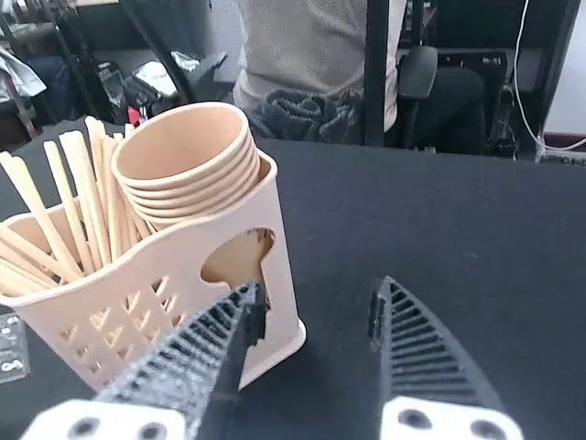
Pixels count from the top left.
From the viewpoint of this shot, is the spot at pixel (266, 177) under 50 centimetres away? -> yes
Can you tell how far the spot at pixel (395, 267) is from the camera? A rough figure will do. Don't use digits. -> thirty-five centimetres
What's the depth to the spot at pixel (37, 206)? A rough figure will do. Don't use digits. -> twenty-three centimetres
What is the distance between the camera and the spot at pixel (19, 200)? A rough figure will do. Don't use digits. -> fifty-one centimetres
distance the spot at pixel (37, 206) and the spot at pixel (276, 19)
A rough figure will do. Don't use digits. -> sixty-one centimetres
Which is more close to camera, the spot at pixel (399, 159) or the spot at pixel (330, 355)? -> the spot at pixel (330, 355)
